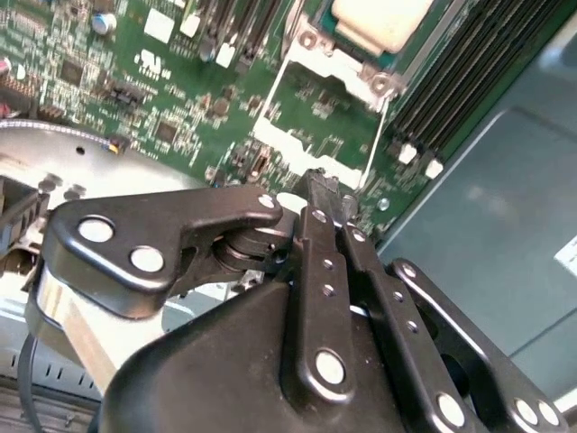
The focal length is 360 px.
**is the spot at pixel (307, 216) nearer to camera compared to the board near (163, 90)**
yep

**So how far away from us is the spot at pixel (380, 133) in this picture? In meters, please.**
0.215 meters

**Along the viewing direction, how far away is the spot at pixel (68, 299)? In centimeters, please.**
6.9 centimeters

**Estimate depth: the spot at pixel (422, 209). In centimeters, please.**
23.4 centimeters

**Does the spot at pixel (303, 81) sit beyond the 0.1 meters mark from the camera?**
yep

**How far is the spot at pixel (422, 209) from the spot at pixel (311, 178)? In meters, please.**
0.111 meters

